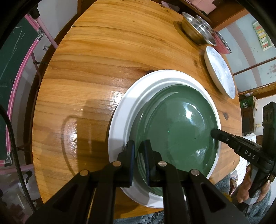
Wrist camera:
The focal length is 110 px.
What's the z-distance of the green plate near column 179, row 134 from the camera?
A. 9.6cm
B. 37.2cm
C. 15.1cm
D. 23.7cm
C
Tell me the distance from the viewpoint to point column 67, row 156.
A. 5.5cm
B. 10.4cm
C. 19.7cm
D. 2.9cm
B
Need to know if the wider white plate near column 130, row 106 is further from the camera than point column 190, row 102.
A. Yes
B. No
B
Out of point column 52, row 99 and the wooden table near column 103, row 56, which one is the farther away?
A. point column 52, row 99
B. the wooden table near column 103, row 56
B
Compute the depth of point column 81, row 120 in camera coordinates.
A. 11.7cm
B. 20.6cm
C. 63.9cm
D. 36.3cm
A
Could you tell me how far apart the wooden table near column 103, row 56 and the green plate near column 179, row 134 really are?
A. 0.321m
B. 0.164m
B
